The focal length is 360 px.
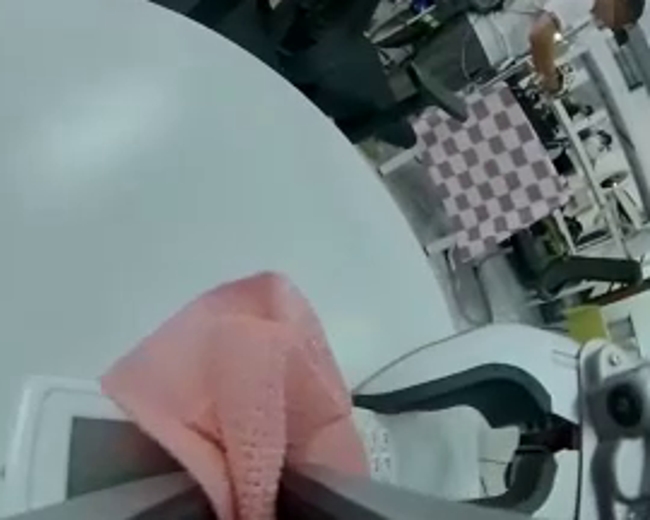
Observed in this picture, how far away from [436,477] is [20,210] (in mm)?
277

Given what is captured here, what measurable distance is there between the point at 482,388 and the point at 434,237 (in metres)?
2.229

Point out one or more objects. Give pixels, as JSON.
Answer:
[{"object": "remote", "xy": [92, 461]}]

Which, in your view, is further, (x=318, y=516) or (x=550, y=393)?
(x=550, y=393)

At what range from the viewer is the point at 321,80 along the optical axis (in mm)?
850

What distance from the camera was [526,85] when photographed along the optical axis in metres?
2.490

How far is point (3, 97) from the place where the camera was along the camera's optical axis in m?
0.105

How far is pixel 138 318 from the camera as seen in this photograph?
0.397 feet

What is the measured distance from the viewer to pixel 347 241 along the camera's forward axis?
9.55 inches

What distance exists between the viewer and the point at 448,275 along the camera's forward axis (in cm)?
230.2

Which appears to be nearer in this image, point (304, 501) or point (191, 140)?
point (304, 501)

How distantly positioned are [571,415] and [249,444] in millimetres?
138

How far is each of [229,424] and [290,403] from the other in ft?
0.064

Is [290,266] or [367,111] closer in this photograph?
[290,266]

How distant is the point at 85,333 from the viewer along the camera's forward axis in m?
0.104

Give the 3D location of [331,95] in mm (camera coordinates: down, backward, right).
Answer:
(-421, -901, 24)

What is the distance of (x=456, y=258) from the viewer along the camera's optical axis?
2.426 metres

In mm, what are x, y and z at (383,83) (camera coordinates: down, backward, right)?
(-537, -1073, 190)
